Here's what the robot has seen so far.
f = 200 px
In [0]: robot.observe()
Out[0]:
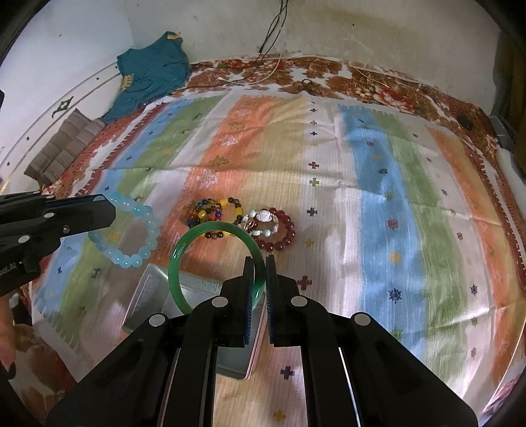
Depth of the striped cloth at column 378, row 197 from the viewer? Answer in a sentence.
I'd say 12.2 inches.
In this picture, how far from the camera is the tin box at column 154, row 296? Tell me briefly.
8.2 inches from the camera.
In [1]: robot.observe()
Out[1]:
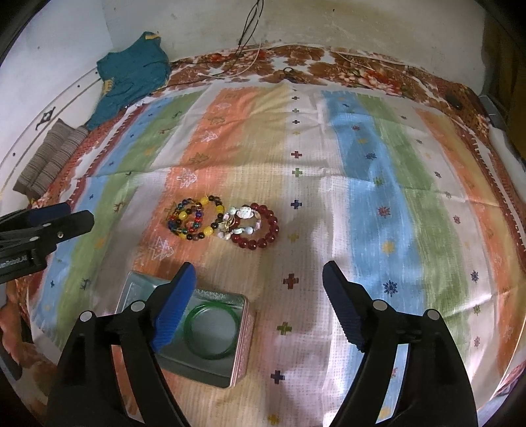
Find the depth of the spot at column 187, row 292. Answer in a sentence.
The depth is 4.0 inches.
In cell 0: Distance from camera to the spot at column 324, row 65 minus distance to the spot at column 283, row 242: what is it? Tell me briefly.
15.3 inches behind.
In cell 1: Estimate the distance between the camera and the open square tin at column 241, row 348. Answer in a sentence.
It's roughly 5.7 inches from the lens.
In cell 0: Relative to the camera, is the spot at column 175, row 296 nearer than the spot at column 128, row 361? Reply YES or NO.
NO.
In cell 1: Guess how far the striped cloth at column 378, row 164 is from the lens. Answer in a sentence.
I'd say 12.5 inches.
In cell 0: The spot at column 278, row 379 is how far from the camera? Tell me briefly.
Around 6.5 inches.
